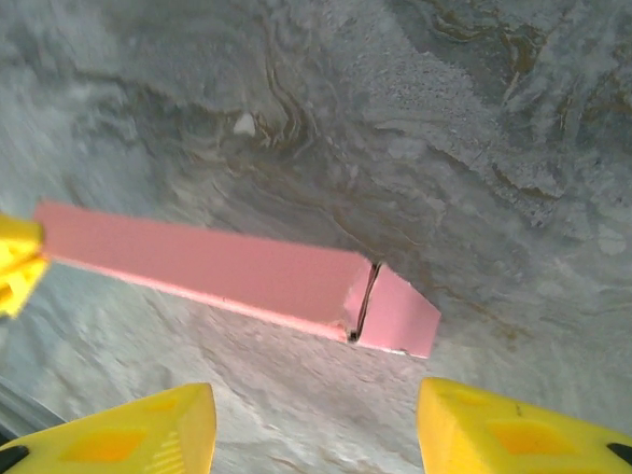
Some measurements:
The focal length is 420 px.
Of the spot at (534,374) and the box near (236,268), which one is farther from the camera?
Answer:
the spot at (534,374)
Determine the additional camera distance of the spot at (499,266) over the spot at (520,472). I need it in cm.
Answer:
approximately 18.2cm
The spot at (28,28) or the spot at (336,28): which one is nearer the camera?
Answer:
the spot at (336,28)
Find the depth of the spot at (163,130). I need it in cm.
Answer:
approximately 37.5cm
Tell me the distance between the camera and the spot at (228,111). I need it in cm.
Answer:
approximately 34.5cm
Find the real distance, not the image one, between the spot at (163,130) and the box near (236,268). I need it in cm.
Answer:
approximately 26.7cm
